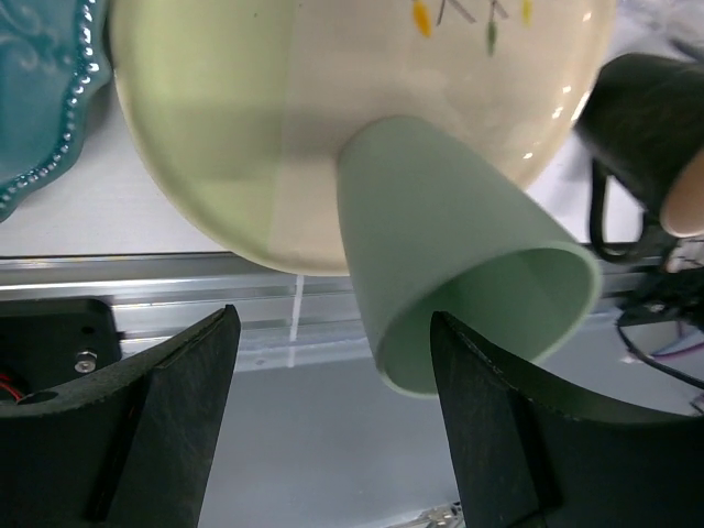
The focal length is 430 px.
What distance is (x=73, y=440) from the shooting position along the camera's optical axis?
0.06m

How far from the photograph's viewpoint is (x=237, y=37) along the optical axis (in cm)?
15.9

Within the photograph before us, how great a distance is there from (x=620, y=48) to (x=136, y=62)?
22.4cm

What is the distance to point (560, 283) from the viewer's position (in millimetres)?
151

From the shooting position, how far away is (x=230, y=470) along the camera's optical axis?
15.47 inches

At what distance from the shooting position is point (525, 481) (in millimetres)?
70

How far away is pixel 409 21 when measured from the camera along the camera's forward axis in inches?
6.78

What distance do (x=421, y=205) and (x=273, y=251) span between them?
0.11 m

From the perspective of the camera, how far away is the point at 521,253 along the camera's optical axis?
164 mm

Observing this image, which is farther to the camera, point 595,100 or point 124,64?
point 595,100

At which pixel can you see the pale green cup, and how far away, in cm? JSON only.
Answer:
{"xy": [462, 286], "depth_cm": 18.2}

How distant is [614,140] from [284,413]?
0.970ft

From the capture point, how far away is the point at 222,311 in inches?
5.44

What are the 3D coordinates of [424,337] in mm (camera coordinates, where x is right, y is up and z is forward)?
(29, -28, 171)

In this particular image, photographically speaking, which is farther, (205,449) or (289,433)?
(289,433)

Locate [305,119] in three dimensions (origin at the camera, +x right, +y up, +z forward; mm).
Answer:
(-20, 64, 187)

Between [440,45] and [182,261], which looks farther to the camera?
[182,261]

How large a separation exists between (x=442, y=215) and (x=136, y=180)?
13.9 cm
